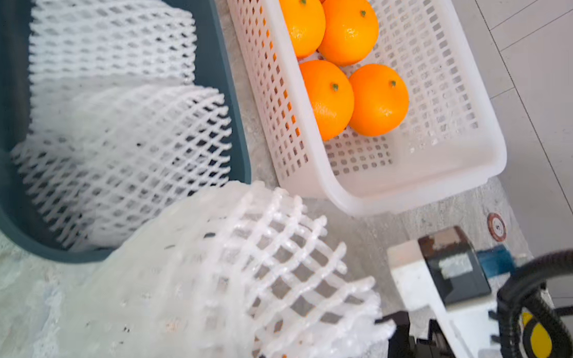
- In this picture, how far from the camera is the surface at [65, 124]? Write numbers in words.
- nineteen centimetres
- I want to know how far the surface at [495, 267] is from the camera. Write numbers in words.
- twenty-one centimetres
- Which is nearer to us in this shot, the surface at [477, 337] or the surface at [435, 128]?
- the surface at [477, 337]
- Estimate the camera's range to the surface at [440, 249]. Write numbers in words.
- twenty-one centimetres
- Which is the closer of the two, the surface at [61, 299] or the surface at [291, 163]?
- the surface at [61, 299]
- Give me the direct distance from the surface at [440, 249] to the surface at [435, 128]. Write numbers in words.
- twenty-eight centimetres
